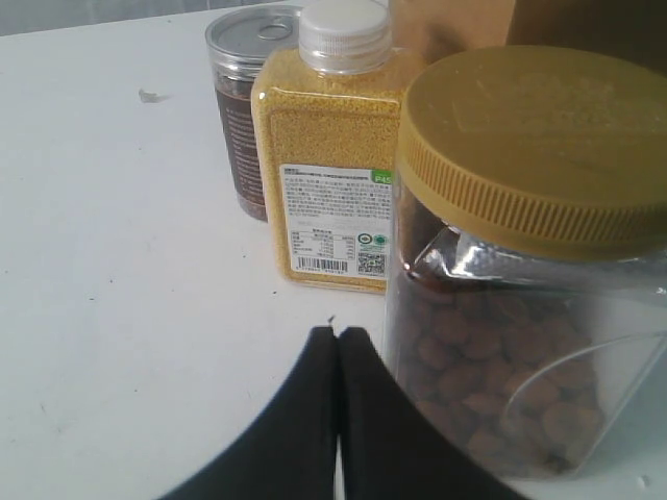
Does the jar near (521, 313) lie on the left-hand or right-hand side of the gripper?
Right

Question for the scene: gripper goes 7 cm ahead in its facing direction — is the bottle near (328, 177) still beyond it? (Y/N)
Y

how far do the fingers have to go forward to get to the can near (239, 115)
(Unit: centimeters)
Roughly 20.2 cm

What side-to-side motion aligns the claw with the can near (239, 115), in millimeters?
56 mm left

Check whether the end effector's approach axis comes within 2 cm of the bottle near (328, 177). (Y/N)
Y

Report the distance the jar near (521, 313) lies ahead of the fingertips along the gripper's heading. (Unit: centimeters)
Roughly 3.4 cm

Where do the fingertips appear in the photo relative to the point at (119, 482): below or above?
Above

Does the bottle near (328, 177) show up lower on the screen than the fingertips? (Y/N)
N

